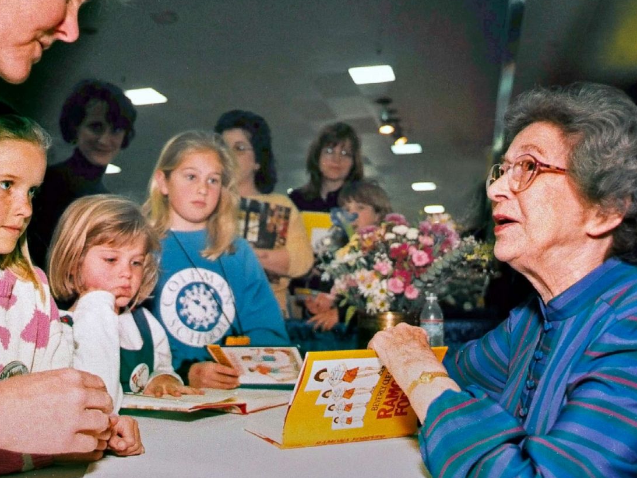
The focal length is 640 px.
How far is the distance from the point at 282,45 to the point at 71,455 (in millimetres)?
1643

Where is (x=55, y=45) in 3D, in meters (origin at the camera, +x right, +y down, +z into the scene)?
(-0.79, -0.58, 1.88)

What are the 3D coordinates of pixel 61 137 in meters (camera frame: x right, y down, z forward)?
(-0.75, -0.29, 1.82)

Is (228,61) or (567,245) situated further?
(228,61)

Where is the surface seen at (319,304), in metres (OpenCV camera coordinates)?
(0.00, 0.25, 2.43)

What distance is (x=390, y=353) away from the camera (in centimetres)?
134

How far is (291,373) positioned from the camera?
79.7 inches

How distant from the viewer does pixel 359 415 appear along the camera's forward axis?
140 cm

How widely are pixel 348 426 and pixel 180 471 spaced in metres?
0.39

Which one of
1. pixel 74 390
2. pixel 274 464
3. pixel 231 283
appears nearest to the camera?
pixel 74 390

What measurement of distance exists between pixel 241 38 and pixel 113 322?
113 cm

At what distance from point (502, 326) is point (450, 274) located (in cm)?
76

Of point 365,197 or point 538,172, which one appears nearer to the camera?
point 538,172

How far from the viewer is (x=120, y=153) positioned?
6.52 ft

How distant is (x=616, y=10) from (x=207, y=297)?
2.10 metres

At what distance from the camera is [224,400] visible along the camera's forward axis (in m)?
1.74

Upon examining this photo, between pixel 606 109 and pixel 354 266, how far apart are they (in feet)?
4.03

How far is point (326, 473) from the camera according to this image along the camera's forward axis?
3.93 feet

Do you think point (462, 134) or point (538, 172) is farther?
point (462, 134)

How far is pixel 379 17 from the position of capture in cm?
242

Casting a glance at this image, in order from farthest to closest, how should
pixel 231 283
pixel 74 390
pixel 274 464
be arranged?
pixel 231 283, pixel 274 464, pixel 74 390

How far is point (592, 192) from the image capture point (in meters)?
1.29

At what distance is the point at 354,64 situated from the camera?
2.43m
